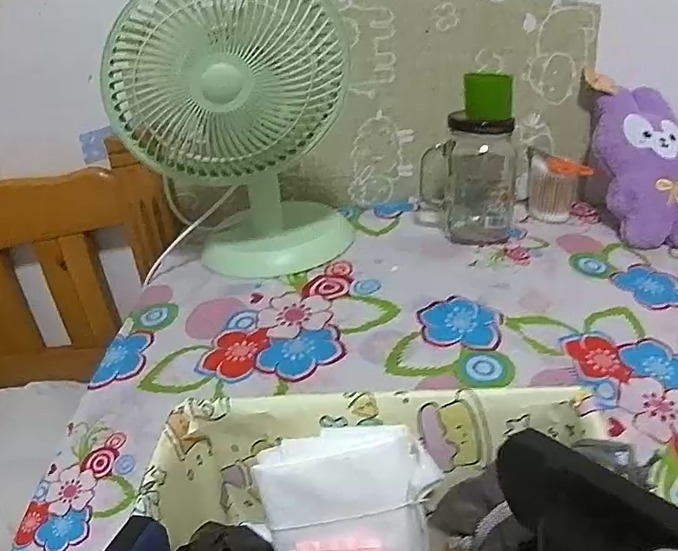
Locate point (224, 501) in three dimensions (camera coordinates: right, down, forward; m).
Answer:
(-0.058, 0.109, 0.242)

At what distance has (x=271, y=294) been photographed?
52.0 centimetres

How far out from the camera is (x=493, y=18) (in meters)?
0.591

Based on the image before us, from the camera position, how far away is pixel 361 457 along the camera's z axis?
8.28 inches

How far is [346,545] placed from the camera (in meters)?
0.207

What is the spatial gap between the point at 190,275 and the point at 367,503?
41.8 cm

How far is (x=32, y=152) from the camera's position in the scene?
2.161 feet

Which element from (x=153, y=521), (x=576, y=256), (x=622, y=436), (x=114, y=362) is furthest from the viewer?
(x=576, y=256)

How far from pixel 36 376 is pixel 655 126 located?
3.251ft

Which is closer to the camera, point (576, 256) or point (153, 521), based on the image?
point (153, 521)

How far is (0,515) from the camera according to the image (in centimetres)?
38.3

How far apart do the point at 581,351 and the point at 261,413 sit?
11.33 inches

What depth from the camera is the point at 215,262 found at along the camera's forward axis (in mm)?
579

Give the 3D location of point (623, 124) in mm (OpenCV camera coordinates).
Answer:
(340, -200, 571)

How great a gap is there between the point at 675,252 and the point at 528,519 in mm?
597

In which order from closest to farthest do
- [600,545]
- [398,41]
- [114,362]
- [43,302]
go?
[600,545] < [114,362] < [398,41] < [43,302]

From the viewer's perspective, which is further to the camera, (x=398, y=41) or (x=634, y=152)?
(x=398, y=41)

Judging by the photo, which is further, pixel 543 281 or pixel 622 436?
pixel 543 281

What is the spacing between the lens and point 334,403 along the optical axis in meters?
0.231

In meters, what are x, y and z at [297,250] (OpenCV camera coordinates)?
(-0.043, -0.026, 0.558)

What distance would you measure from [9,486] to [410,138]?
60.7cm

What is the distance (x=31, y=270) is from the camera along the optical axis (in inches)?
28.97

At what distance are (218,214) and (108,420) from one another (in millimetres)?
392
